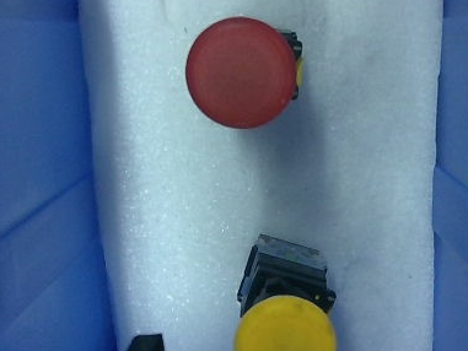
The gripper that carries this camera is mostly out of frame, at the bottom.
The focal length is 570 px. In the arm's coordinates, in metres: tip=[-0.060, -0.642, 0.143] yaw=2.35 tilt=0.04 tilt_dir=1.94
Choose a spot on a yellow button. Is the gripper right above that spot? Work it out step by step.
Yellow button: at (285, 338)
Where the gripper would land: (308, 227)
Error right in the picture ≈ -0.013 m
Error up in the picture ≈ -0.020 m
Picture right, in the arm's axes = (cos(yaw), sin(yaw)) = (cos(2.35), sin(2.35)) = (-0.703, 0.711)
Picture up, in the arm's axes = (-sin(yaw), cos(yaw)) = (-0.711, -0.703)
Move = error right × picture right + error up × picture up = -0.013 × (-0.703, 0.711) + (-0.020) × (-0.711, -0.703) = (0.023, 0.005) m
Goal = tip + move = (-0.060, -0.642) + (0.023, 0.005) = (-0.037, -0.637) m
Distance to move = √(0.023² + 0.005²) = 0.024 m
Lined up (within 0.02 m)? 0.024 ≥ 0.02, so no
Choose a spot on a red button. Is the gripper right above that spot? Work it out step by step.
Red button: at (240, 61)
Where the gripper would land: (308, 227)
Error right in the picture ≈ -0.027 m
Error up in the picture ≈ 0.081 m
Picture right, in the arm's axes = (cos(yaw), sin(yaw)) = (cos(2.35), sin(2.35)) = (-0.703, 0.711)
Picture up, in the arm's axes = (-sin(yaw), cos(yaw)) = (-0.711, -0.703)
Move = error right × picture right + error up × picture up = -0.027 × (-0.703, 0.711) + 0.081 × (-0.711, -0.703) = (-0.039, -0.076) m
Goal = tip + move = (-0.060, -0.642) + (-0.039, -0.076) = (-0.099, -0.718) m
Distance to move = √((-0.039)² + (-0.076)²) = 0.085 m
Lined up (within 0.02 m)? 0.085 ≥ 0.02, so no
